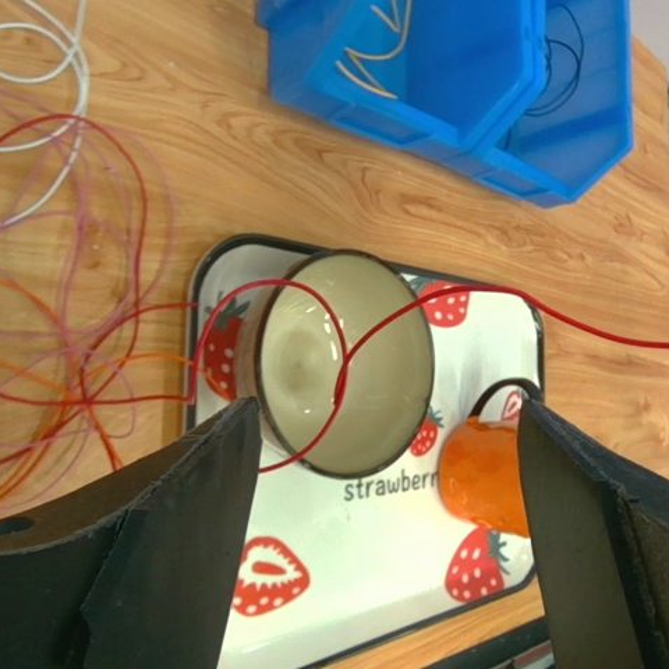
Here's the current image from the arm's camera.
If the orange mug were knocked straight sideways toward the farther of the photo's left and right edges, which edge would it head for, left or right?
left
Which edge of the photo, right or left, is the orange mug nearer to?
right
